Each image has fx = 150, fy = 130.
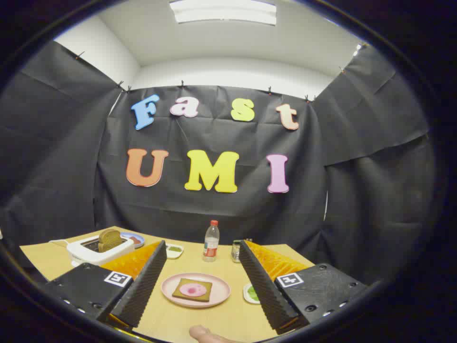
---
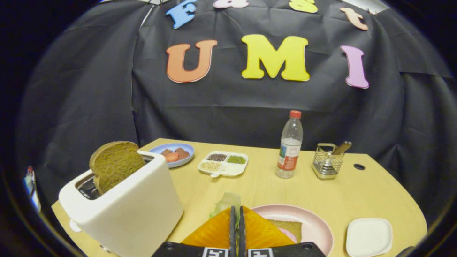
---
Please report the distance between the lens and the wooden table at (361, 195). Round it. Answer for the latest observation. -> 0.27 metres
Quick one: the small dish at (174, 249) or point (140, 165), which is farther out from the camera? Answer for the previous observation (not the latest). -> point (140, 165)
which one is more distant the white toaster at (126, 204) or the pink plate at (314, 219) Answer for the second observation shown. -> the pink plate
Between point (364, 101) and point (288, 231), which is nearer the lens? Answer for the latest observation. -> point (288, 231)
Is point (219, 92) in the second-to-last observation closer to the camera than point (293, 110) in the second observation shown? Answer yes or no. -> no
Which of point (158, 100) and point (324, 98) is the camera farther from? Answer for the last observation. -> point (158, 100)
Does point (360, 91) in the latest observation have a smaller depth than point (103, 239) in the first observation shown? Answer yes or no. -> no
